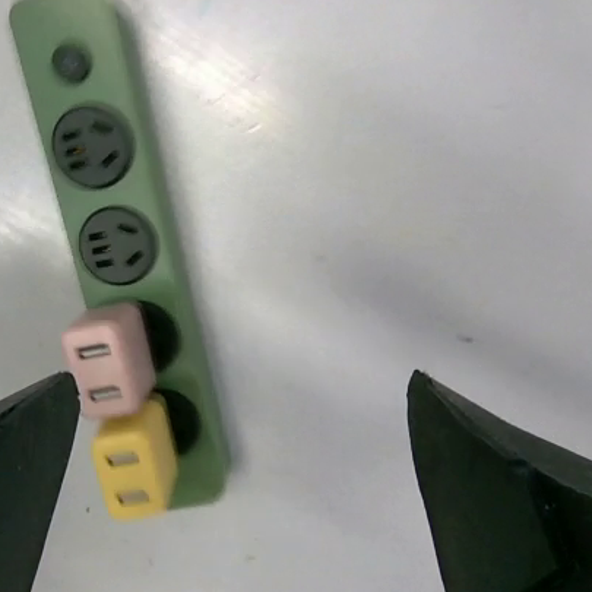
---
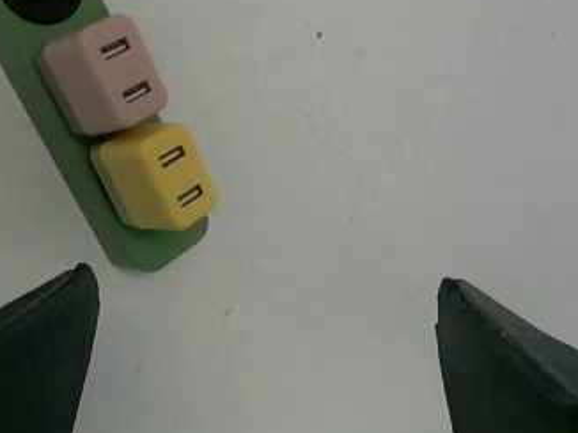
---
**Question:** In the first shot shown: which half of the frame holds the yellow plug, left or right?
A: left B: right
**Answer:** A

